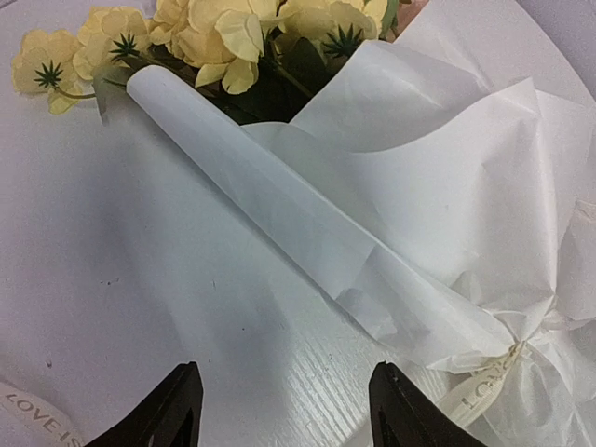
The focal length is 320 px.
Input: Distance of pixel (x=88, y=425) from the lens?
Output: 12.3 centimeters.
Input: For this image, determine the depth of pixel (x=189, y=258).
Output: 16.4 centimeters.
Input: From this vantage point, how far off is pixel (x=233, y=421)?
Output: 14.1 centimeters.
Input: Give me the depth of pixel (x=377, y=351).
Output: 16.6 centimeters.
Input: What's the distance to pixel (x=442, y=329) from the camera position?
Output: 12.6 centimeters.
